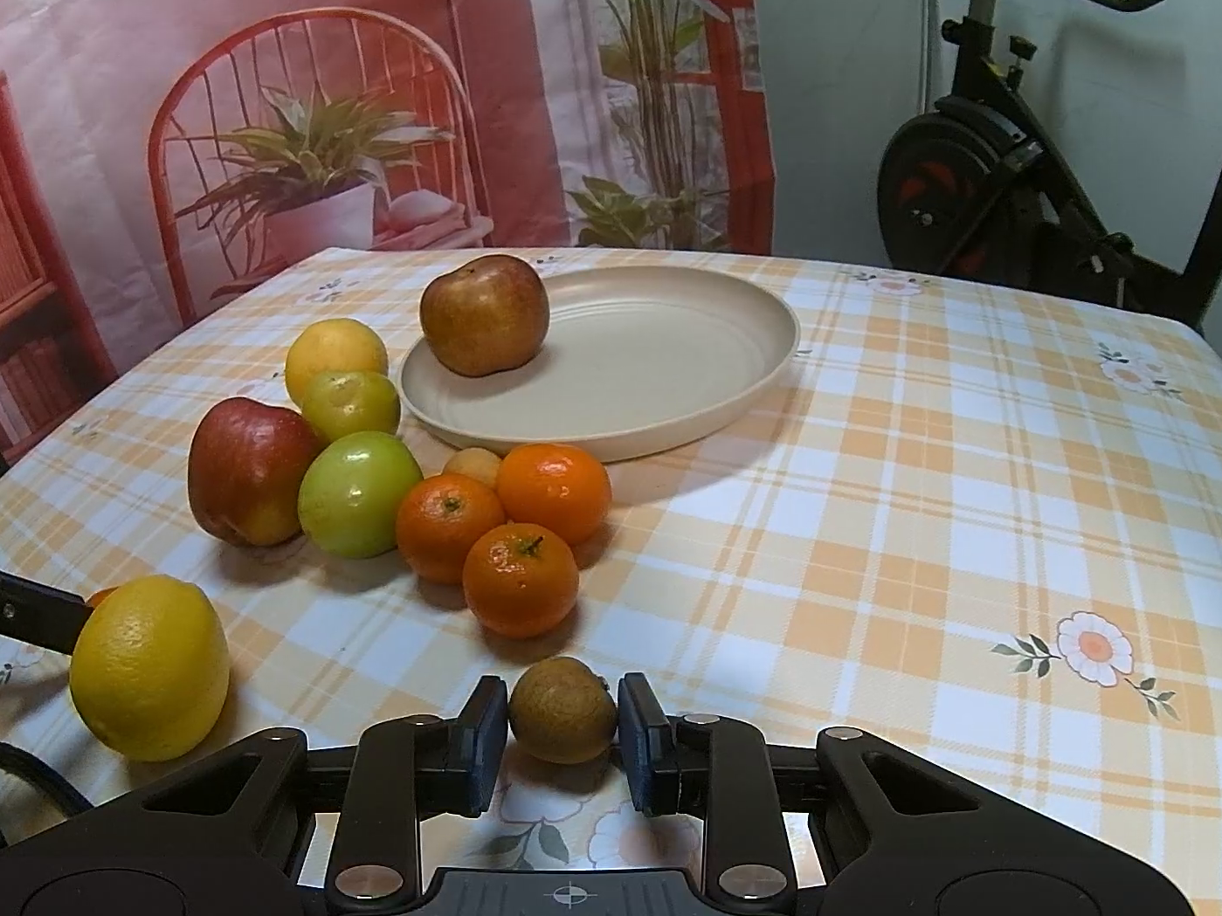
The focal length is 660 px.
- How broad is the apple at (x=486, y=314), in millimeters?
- Approx. 66 mm.
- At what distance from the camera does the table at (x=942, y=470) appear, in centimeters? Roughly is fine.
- Approx. 23 cm.
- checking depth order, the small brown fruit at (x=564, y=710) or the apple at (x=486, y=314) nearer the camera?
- The small brown fruit.
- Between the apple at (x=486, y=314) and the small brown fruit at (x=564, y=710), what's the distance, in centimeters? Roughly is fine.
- Approx. 22 cm.
